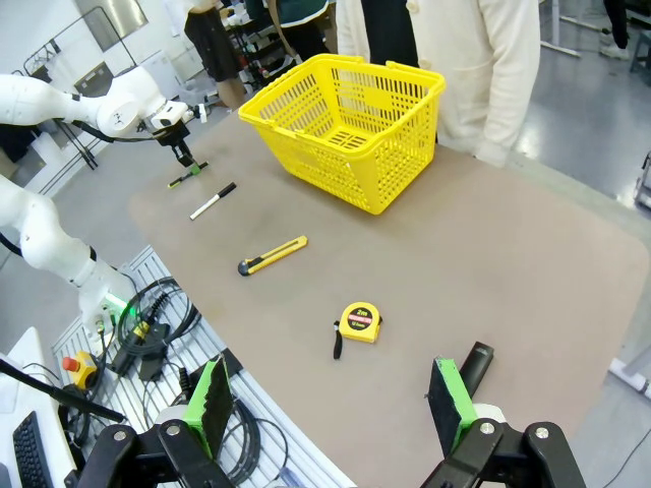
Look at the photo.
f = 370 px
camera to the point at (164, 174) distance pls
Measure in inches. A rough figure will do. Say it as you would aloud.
forty-one inches
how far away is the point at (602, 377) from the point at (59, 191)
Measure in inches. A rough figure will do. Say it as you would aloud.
one hundred ninety-five inches
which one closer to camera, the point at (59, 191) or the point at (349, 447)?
the point at (349, 447)
